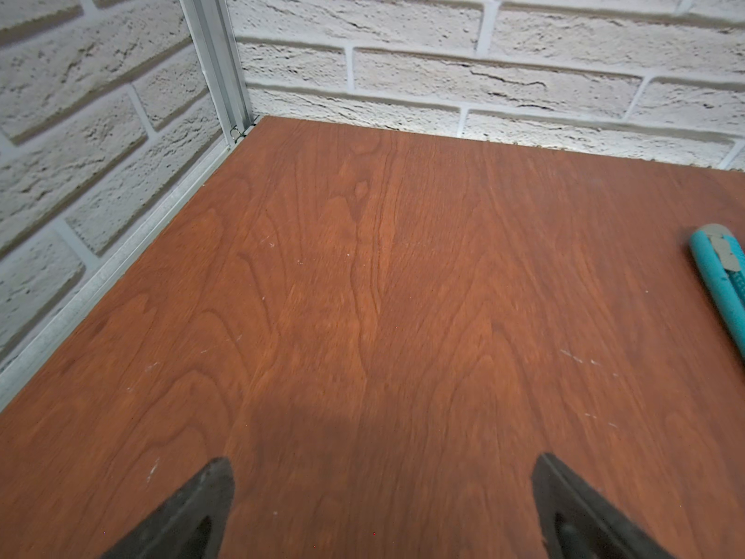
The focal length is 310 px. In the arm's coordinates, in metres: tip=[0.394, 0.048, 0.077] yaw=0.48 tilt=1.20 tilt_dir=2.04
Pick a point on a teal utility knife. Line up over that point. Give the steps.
Teal utility knife: pixel (722, 264)
Going straight down, the gripper lands at: (382, 509)
Offset right in the picture ≈ 0.255 m
Offset up in the picture ≈ 0.140 m
Picture right, in the arm's axes = (cos(yaw), sin(yaw)) = (cos(0.48), sin(0.48)) = (0.887, 0.462)
Picture up, in the arm's axes = (-sin(yaw), cos(yaw)) = (-0.462, 0.887)
Move = offset right × picture right + offset up × picture up = 0.255 × (0.887, 0.462) + 0.140 × (-0.462, 0.887) = (0.162, 0.242) m
Target = tip + move = (0.394, 0.048) + (0.162, 0.242) = (0.556, 0.290) m
Length of the move = √(0.162² + 0.242²) = 0.291 m
Lined up before the move (within 0.02 m)? 0.291 ≥ 0.02, so no
